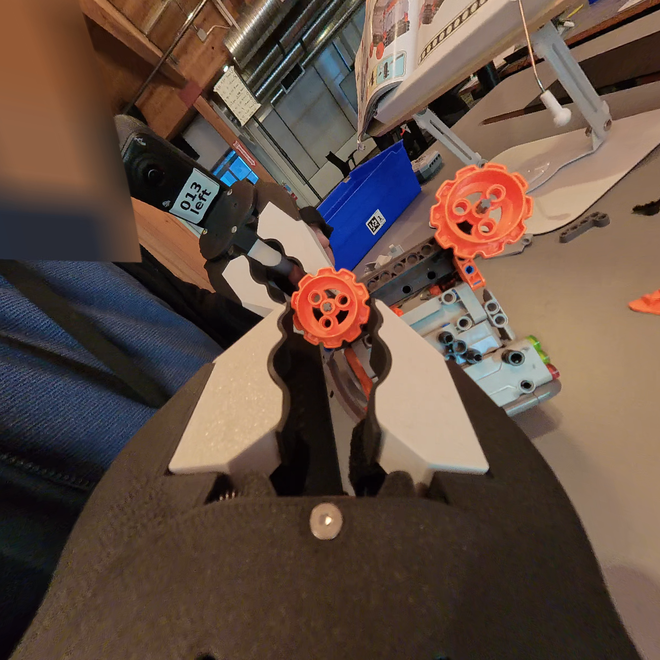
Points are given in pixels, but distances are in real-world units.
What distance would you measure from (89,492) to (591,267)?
0.393 m

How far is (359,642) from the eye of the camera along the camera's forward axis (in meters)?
0.037

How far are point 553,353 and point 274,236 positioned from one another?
21.3 centimetres

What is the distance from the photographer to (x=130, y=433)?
0.677 feet

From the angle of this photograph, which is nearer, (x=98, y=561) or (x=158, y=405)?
(x=98, y=561)

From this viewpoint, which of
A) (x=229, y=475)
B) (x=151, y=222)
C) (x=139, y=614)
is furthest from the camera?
(x=151, y=222)

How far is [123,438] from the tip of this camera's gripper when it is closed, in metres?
0.185

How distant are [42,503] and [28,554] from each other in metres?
0.024

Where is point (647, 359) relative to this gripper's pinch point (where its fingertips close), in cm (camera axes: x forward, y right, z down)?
(0.6, 18.1, 3.2)

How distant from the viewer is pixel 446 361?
0.306 ft

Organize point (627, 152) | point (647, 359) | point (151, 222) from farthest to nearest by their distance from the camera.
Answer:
point (151, 222), point (627, 152), point (647, 359)

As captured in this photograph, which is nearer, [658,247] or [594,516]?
[594,516]

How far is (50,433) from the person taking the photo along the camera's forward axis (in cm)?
17.7

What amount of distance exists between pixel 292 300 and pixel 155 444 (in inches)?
3.39

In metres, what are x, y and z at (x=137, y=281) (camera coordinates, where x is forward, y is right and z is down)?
(0.300, -0.209, -0.053)

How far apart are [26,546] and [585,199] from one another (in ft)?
1.591

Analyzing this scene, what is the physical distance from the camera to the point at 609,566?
0.398ft

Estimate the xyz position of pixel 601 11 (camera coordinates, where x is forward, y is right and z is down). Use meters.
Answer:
(1.411, 1.383, -1.623)

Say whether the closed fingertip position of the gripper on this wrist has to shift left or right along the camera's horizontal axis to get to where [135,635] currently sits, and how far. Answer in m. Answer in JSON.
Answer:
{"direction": "left", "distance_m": 0.027}

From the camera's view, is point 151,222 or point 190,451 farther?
point 151,222

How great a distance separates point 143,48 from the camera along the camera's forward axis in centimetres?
317.8

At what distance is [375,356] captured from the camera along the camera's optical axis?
107mm

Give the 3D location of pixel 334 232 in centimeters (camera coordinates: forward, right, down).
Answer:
(50.7, 0.9, -17.8)

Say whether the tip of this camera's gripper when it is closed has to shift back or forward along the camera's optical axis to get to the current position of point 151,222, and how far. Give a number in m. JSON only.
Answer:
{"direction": "forward", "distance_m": 0.542}

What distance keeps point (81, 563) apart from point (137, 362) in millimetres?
231

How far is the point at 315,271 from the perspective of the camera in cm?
17.0

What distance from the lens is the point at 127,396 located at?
0.218 metres
